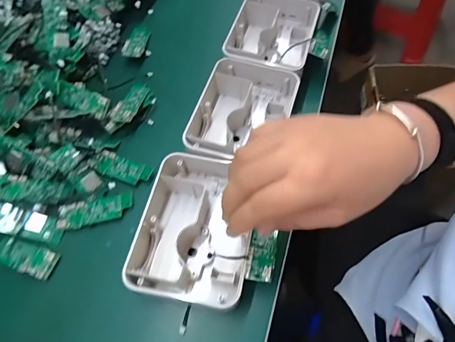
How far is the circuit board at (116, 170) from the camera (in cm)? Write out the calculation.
Endpoints: (90, 156), (149, 179)
True size ≈ 6.7 cm
Apparent size = √((149 - 90)² + (179 - 156)²) = 63 px
Focal length ≈ 350 px
Distance from the camera = focal length · true size / apparent size = 350 · 6.7 / 63 = 37.2 cm
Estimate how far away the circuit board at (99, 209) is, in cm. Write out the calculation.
Endpoints: (57, 220), (132, 202)
True size ≈ 7.7 cm
Apparent size = √((132 - 57)² + (220 - 202)²) = 77 px
Distance from the camera = focal length · true size / apparent size = 350 · 7.7 / 77 = 35.0 cm
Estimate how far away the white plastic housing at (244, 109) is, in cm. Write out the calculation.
Endpoints: (262, 65), (219, 158)
True size ≈ 11.3 cm
Apparent size = √((262 - 219)² + (158 - 65)²) = 102 px
Distance from the camera = focal length · true size / apparent size = 350 · 11.3 / 102 = 38.8 cm
